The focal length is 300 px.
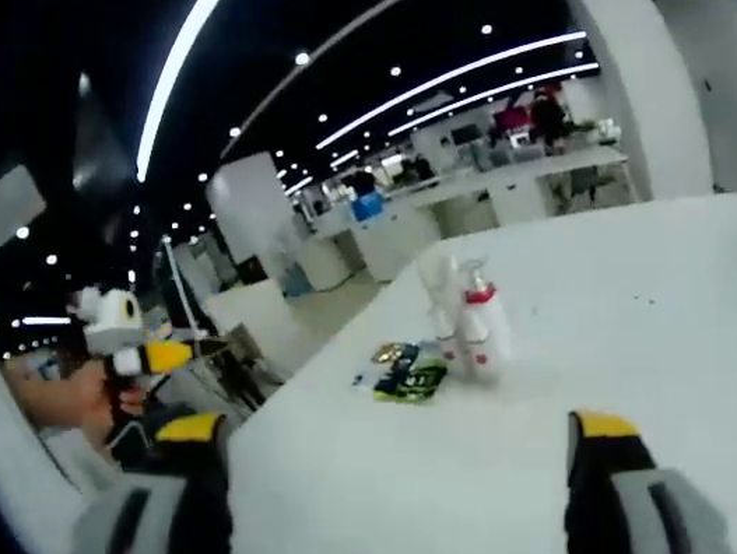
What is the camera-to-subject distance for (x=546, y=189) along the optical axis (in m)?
2.167

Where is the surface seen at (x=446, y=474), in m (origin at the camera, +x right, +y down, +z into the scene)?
(0.082, 0.220, 0.262)

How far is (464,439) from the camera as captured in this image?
297mm

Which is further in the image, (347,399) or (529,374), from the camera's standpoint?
(347,399)

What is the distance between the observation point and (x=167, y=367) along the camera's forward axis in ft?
0.689

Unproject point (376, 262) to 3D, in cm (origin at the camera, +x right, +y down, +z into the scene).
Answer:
(9.1, -16.1, 319.9)

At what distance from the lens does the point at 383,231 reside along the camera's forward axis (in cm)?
294.8

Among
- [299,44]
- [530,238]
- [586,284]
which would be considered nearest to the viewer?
[586,284]

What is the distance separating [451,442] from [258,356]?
1964mm

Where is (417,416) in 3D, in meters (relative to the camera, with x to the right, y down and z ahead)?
(0.065, 0.195, 0.372)

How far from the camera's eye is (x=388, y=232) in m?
2.930

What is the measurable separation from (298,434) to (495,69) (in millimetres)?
6100

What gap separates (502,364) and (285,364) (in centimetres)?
196.4

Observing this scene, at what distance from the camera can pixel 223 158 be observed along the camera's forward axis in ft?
13.343

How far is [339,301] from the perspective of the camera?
3.358 m

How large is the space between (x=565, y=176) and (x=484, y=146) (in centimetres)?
254.5

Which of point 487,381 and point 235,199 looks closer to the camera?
point 487,381

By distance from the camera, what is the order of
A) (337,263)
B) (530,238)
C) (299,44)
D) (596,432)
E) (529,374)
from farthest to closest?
(337,263) > (299,44) > (530,238) > (529,374) > (596,432)

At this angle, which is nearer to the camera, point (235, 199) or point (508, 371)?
point (508, 371)

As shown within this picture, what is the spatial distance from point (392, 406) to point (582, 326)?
1.063 feet

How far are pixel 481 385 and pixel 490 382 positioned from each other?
1.3cm

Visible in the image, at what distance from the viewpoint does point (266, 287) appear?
6.907 feet

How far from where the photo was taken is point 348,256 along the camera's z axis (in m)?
4.099
